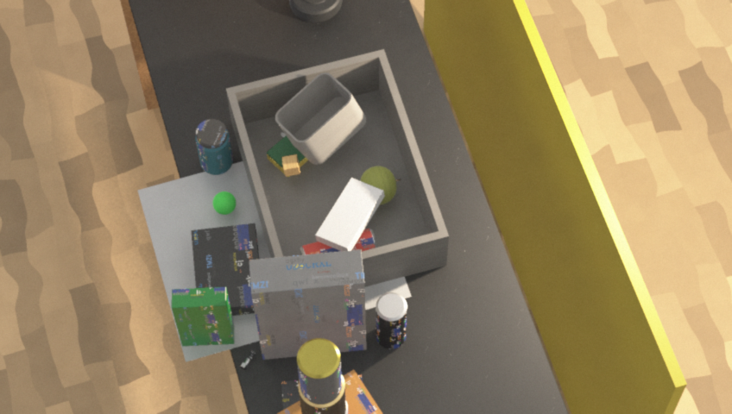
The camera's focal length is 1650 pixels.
Question: Which object lies further away from the lens, the bin at [320, 118] or the can at [319, 371]? Answer in a sentence.
Answer: Depth comparison of the bin at [320, 118] and the can at [319, 371]: the farther is the bin.

Question: Measure the bin at [320, 118] to the box at [203, 316], straight line. Answer in a sentence.
Answer: The bin at [320, 118] and the box at [203, 316] sit about 0.48m from each other.

Question: How long would a straight line from the point at [297, 301] to the can at [319, 371] be? Answer in a sentence.
Answer: The 3D distance between the point at [297, 301] and the can at [319, 371] comes to 0.22m.

Question: Compared with the point at [522, 263], is the box at [203, 316] closer to the camera? Write 1 for yes and 0 for no.
Answer: 1

Question: Which object, the point at [593, 73] or the point at [297, 301], has more distance to the camera? Answer in a sentence.
Answer: Looking at the point at [593, 73] and the point at [297, 301], the one further back is the point at [593, 73].

Question: Going by depth from the camera, is the point at [305, 8] the nearer one relative to the point at [80, 214]? Write 1 for yes and 0 for no.
Answer: 1

